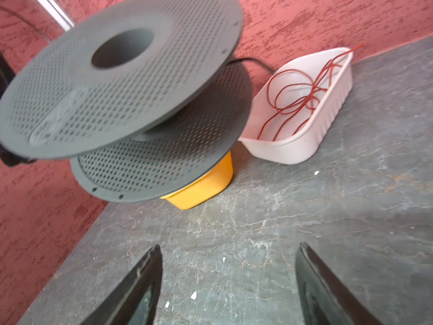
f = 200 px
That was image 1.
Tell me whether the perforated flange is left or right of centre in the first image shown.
Left

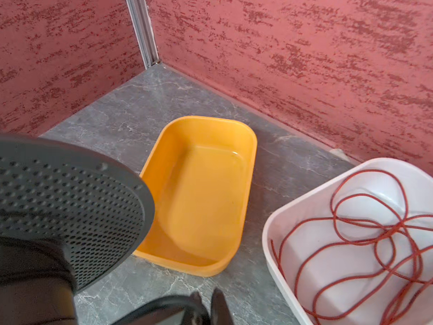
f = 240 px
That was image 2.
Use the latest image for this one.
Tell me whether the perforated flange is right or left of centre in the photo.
Left

